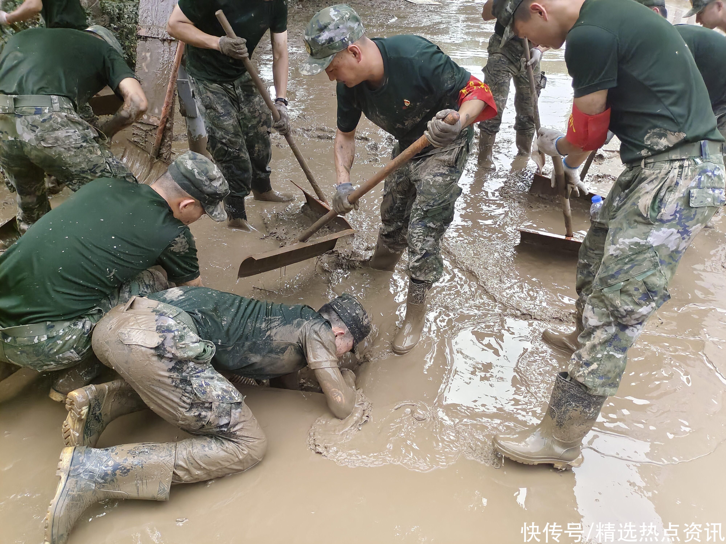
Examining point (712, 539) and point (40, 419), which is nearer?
point (712, 539)

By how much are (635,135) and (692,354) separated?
1645mm

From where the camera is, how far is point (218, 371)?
250cm

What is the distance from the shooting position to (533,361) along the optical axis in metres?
2.77

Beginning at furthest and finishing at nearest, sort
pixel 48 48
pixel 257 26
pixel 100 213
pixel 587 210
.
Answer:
pixel 587 210, pixel 257 26, pixel 48 48, pixel 100 213

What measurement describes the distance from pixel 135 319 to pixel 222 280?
4.34 feet

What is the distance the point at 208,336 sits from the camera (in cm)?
229

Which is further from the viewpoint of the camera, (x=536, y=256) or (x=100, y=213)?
(x=536, y=256)

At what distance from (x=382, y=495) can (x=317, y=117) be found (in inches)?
189

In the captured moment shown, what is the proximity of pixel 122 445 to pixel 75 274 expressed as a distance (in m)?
0.82

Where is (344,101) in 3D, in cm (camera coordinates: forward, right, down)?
(289, -11, -109)

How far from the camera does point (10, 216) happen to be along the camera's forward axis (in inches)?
152

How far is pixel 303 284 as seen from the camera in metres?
3.39

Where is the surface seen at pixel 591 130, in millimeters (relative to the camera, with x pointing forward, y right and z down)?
(2035, 1022, -632)

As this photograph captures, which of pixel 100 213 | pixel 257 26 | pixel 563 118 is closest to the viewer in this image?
pixel 100 213

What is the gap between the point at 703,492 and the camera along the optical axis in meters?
2.10

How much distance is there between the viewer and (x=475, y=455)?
2.23 metres

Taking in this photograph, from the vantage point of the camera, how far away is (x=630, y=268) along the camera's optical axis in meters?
1.86

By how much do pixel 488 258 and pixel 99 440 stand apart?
2847 mm

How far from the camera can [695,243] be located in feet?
12.6

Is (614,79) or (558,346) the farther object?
(558,346)

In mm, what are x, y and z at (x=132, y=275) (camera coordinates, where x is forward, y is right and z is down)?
(2363, -1196, 17)

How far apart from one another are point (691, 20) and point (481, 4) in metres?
4.87
